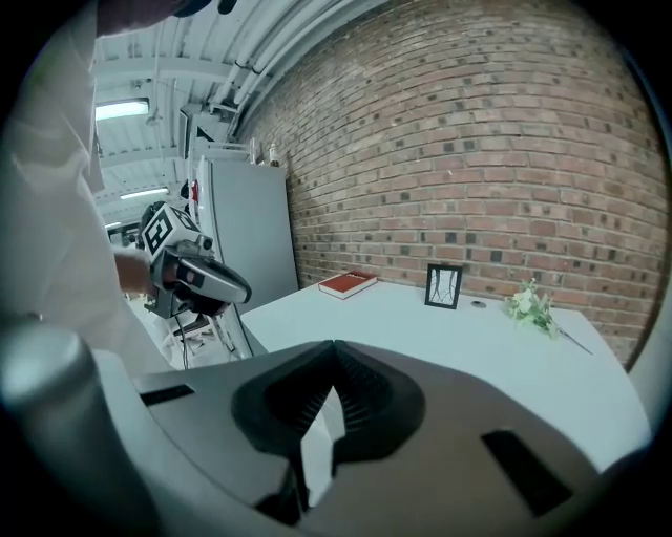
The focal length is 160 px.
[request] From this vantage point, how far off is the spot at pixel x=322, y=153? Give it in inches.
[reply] 33.4 in, roughly.
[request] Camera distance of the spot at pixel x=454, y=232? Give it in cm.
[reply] It's 53.3 cm away.
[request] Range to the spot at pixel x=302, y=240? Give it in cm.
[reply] Looks like 115.7 cm.
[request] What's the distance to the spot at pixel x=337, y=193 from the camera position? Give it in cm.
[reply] Estimated at 85.4 cm.
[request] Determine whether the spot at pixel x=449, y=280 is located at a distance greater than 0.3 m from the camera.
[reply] yes
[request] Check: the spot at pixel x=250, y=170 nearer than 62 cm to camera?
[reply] no
